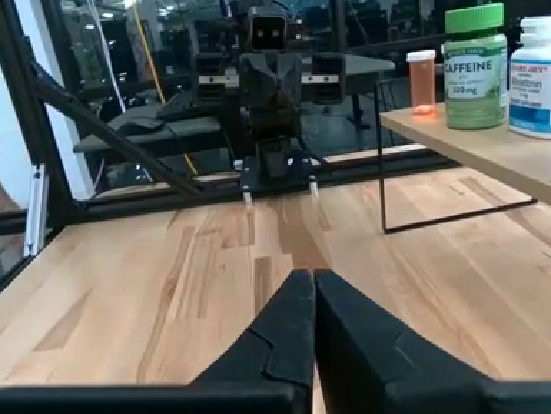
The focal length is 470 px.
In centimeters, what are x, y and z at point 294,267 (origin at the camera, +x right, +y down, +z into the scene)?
(2.0, 6.6, 50.9)

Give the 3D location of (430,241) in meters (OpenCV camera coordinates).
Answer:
(0.172, 0.038, 0.517)

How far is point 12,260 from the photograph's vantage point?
644 mm

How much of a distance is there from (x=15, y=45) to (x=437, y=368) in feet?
2.453

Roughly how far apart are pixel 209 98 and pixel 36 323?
1.062ft

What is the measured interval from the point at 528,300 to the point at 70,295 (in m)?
0.463

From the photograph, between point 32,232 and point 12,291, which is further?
point 32,232

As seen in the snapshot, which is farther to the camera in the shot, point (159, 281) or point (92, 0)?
point (92, 0)

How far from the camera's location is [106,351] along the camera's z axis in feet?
1.342

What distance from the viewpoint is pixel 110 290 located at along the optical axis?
1.692 ft

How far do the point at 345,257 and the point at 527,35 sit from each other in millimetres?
278

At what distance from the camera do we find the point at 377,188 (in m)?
0.700

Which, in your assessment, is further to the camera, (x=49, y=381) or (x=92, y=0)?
(x=92, y=0)

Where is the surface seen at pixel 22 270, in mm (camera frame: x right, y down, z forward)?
(-332, 83, 603)

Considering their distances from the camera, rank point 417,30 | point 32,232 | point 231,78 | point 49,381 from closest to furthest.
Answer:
1. point 49,381
2. point 231,78
3. point 32,232
4. point 417,30

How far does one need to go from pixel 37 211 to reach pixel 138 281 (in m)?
0.260

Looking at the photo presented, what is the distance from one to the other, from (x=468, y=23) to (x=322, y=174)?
414 millimetres

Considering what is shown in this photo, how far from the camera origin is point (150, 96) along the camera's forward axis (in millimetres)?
3856

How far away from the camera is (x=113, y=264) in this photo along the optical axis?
58.1cm

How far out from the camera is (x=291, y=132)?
733 millimetres

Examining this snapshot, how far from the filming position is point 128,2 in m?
3.623

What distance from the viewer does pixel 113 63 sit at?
3761 millimetres

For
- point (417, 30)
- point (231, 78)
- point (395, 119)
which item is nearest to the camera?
point (395, 119)
